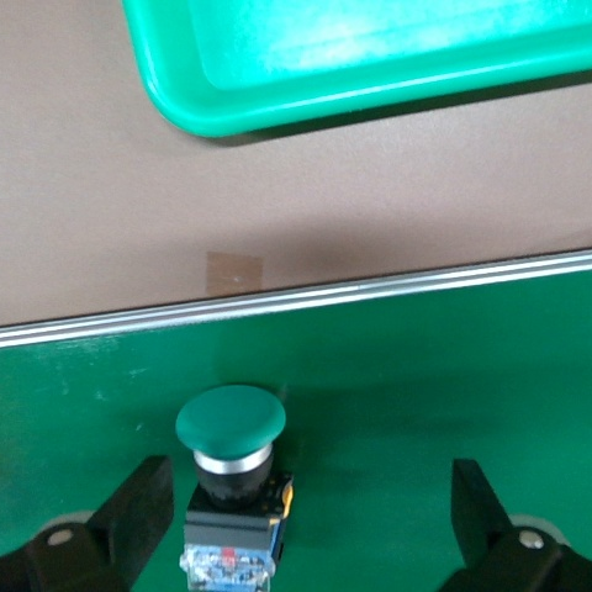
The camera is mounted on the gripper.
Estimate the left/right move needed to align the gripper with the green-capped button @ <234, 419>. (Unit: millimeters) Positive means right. -30
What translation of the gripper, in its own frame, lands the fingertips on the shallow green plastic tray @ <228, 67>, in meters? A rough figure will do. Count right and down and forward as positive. -0.04, -0.16, 0.08
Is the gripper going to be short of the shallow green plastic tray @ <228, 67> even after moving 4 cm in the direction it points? yep
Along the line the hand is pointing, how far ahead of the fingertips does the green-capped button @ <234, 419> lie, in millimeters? 11
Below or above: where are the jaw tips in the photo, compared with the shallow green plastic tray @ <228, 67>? below
